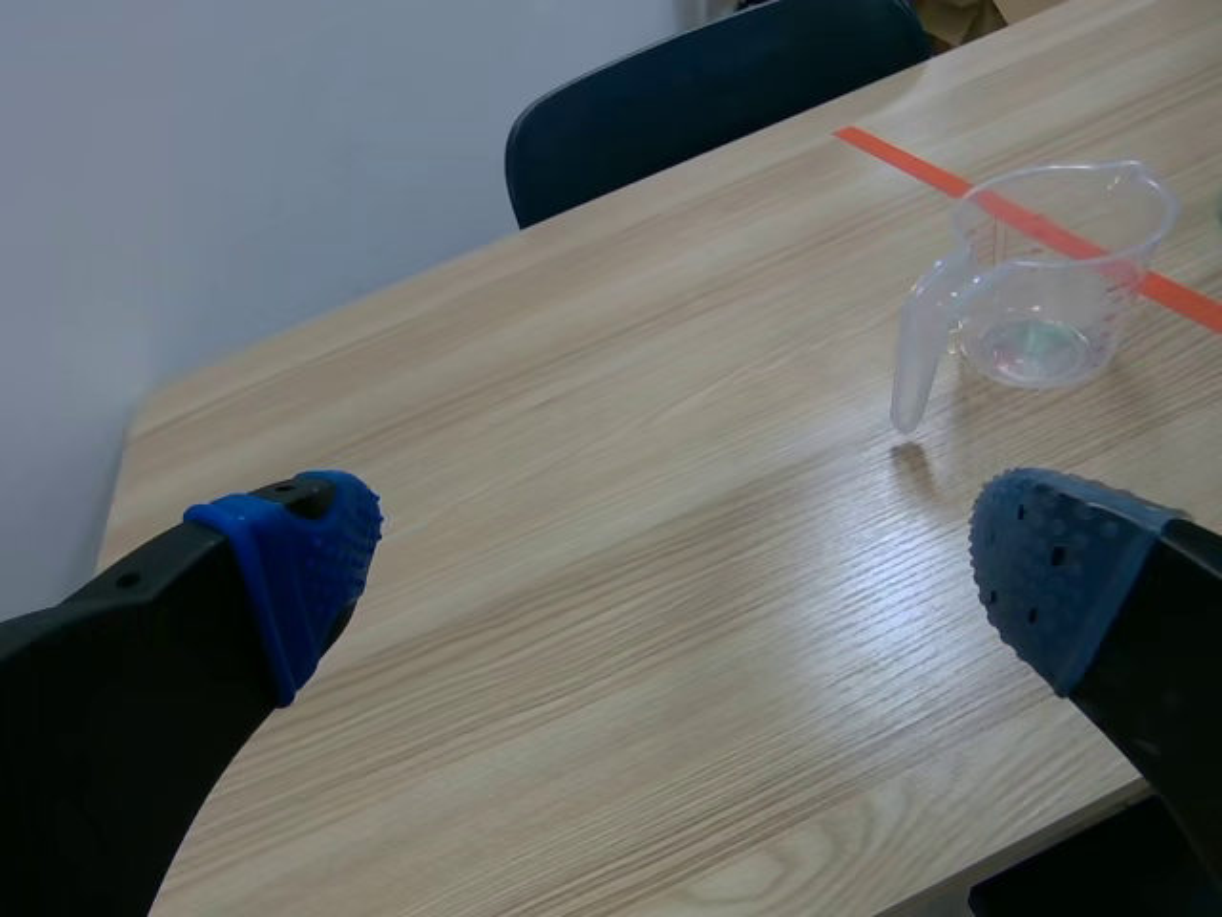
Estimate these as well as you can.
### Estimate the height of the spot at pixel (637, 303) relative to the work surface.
0 millimetres

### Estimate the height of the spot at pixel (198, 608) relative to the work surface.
257 millimetres

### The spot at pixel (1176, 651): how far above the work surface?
232 millimetres

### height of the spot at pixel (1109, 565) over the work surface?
233 millimetres

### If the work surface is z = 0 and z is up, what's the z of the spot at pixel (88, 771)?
259 millimetres

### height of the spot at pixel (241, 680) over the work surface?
245 millimetres

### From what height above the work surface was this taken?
312 millimetres

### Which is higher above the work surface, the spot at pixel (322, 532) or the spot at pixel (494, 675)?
the spot at pixel (322, 532)

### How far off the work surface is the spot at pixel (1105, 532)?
236 millimetres

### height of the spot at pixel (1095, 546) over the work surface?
233 millimetres

